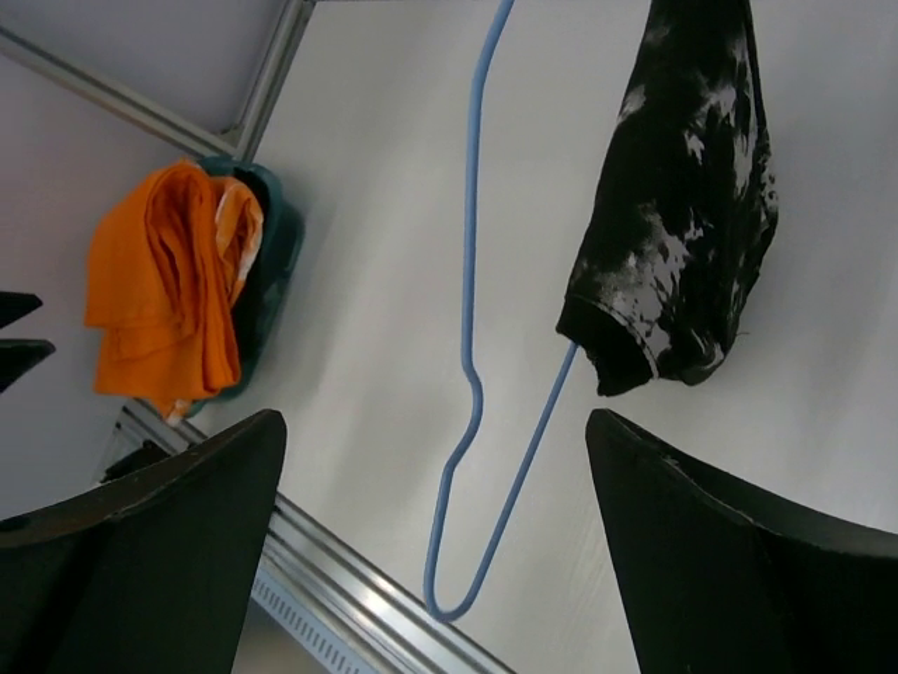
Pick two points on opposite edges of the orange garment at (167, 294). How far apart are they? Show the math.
True size ≈ 31.3 cm
Edges: (151, 400), (188, 163)
Apparent size = √((188 - 151)² + (400 - 163)²) = 240 px
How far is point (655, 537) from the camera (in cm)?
10.2
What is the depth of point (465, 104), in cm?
68.8
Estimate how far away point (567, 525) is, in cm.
52.8
